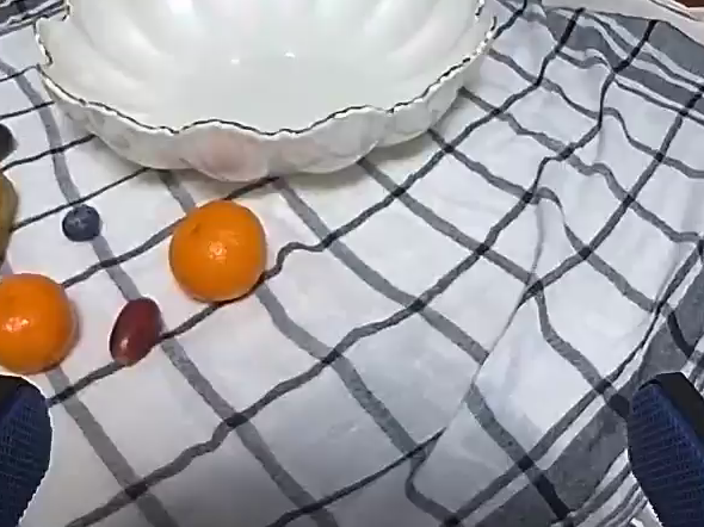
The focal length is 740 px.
the orange located at (217, 250) width across (cm) ... 5
point-to-point distance the white scalloped bowl located at (290, 51)–the orange located at (217, 250) (cm) ... 23
the orange located at (217, 250) depth value (cm) ... 32
the white scalloped bowl located at (290, 51) depth (cm) ... 52
